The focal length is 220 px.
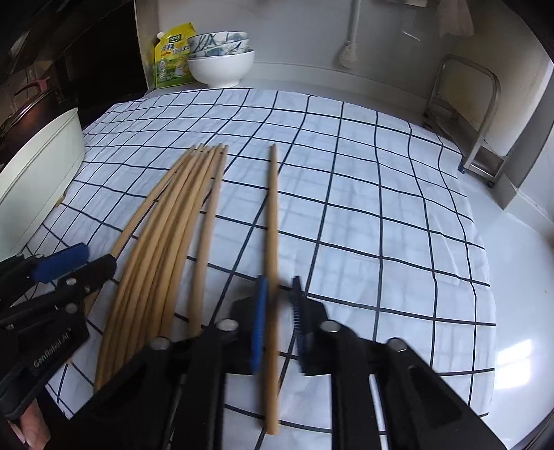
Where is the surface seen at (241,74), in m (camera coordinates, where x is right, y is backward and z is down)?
(-0.069, -0.344, -0.293)

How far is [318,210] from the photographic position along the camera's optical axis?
0.17 meters

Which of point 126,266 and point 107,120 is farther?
point 107,120

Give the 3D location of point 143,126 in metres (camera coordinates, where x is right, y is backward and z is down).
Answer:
(-0.211, -0.272, -0.158)

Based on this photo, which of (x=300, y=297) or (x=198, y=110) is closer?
(x=300, y=297)

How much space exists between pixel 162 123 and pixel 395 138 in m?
0.33

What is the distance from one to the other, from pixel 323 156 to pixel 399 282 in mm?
142

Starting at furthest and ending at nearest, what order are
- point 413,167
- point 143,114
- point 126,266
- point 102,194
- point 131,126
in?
1. point 143,114
2. point 131,126
3. point 413,167
4. point 102,194
5. point 126,266

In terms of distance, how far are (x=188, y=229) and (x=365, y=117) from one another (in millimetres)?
248

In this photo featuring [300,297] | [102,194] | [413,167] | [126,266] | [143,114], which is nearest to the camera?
[300,297]

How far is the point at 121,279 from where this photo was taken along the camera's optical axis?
119mm

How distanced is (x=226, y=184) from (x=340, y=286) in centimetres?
12.3

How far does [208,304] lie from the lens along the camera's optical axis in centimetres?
11.9

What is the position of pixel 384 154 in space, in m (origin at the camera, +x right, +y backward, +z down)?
(0.126, -0.224, -0.084)

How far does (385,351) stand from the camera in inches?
2.42

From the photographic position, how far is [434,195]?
0.18 metres

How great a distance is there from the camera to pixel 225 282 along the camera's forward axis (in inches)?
5.06

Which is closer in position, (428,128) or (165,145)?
(165,145)

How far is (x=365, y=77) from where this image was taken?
35.4 centimetres

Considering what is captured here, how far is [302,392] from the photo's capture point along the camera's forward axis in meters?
0.09

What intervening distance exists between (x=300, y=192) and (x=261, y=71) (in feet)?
1.29

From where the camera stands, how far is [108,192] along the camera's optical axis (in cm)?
18.0

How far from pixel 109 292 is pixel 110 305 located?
0.01 m
